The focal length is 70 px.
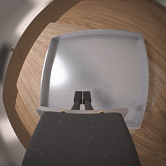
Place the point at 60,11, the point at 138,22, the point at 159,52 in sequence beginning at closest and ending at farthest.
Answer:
the point at 159,52 → the point at 138,22 → the point at 60,11

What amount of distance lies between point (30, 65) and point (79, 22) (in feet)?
0.978

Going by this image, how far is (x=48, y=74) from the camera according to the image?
0.236 m

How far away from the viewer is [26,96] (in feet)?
0.922

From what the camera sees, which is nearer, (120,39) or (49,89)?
(120,39)

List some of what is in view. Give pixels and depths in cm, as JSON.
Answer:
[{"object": "tray", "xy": [98, 72], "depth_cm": 18.3}]

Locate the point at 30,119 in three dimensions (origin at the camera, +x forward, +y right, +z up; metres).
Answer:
(0.267, -0.260, -0.185)

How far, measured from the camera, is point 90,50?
19.4 centimetres

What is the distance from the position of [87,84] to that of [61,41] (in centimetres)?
18.8

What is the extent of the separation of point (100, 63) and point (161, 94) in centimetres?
21.2

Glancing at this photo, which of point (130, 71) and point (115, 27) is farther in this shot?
point (115, 27)

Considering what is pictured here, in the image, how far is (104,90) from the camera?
17.5cm

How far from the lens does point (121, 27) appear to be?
0.558ft

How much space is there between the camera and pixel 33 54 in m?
0.288

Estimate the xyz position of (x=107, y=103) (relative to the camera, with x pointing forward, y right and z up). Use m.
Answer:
(0.170, 0.061, -0.050)

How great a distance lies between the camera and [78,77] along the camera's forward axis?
19.9cm

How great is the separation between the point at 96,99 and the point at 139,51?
185 millimetres

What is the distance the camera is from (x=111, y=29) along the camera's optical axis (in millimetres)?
158
